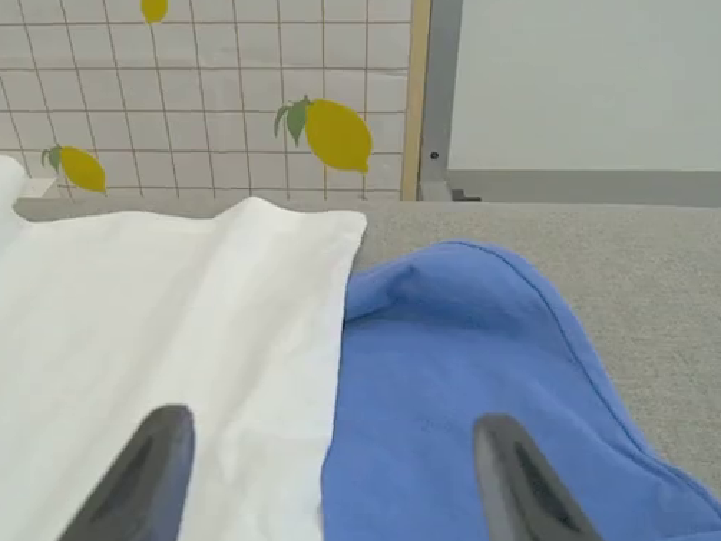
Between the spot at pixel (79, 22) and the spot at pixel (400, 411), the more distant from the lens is the spot at pixel (79, 22).
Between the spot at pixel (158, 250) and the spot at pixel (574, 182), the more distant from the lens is the spot at pixel (574, 182).
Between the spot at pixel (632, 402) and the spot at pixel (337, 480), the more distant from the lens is the spot at pixel (632, 402).
